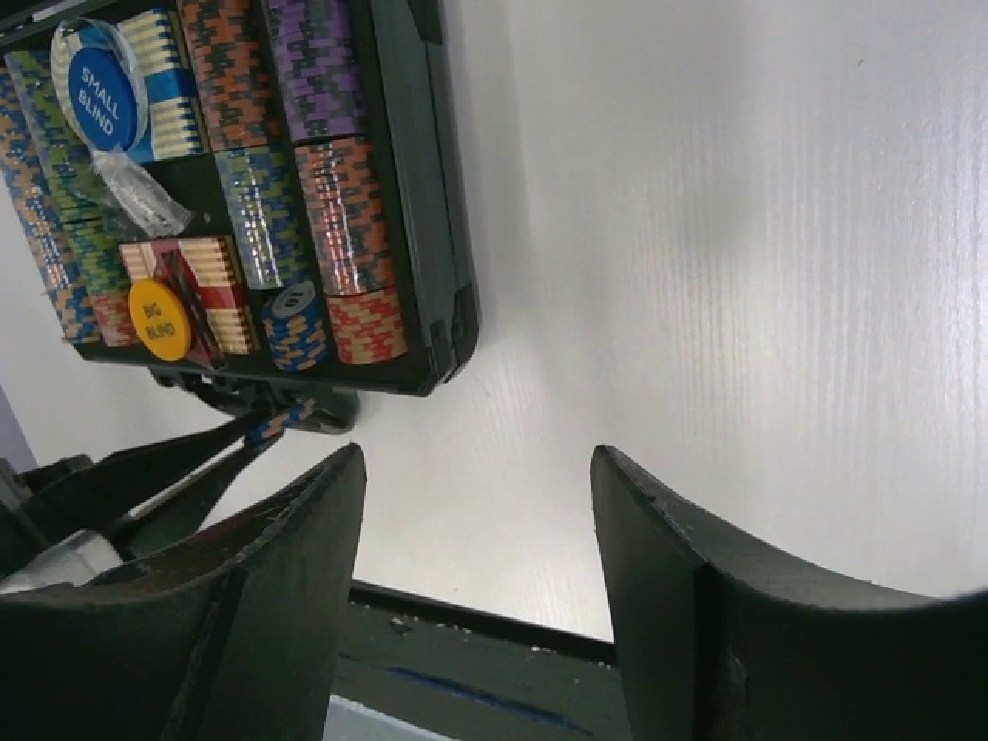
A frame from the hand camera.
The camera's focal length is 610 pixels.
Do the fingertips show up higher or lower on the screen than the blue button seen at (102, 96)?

lower

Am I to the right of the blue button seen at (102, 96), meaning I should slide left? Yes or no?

yes

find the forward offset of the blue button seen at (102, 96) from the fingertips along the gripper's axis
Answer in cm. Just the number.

21.8

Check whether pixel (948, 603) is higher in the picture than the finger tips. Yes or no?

no

